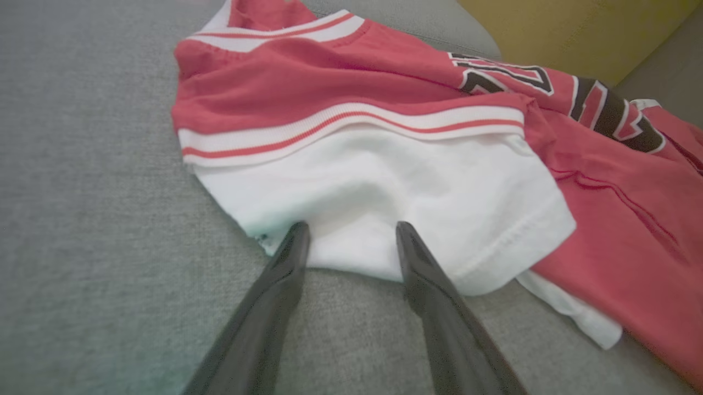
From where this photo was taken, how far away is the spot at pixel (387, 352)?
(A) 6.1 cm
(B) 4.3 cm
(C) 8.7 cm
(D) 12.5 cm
(C) 8.7 cm
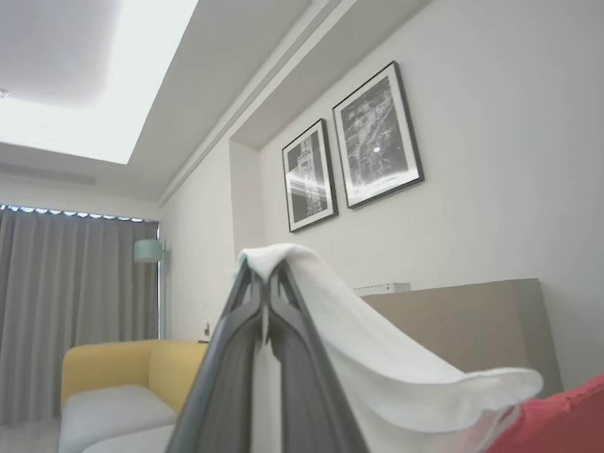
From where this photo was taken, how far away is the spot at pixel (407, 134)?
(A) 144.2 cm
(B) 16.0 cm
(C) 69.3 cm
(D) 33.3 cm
(A) 144.2 cm
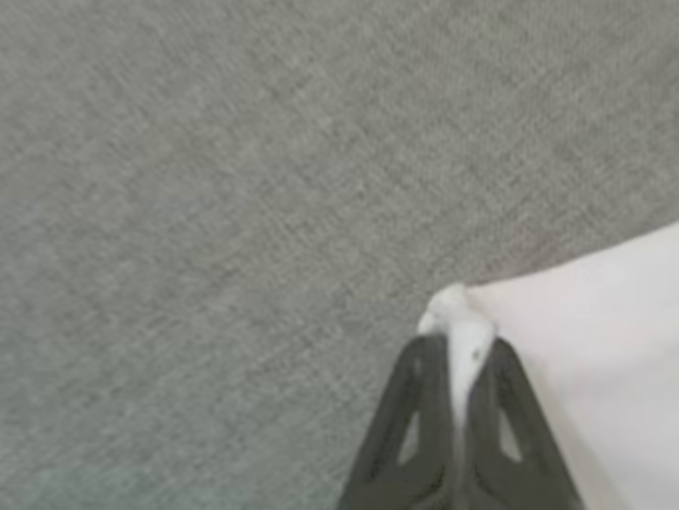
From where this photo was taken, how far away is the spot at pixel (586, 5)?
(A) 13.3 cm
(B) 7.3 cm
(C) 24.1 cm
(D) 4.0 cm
(A) 13.3 cm
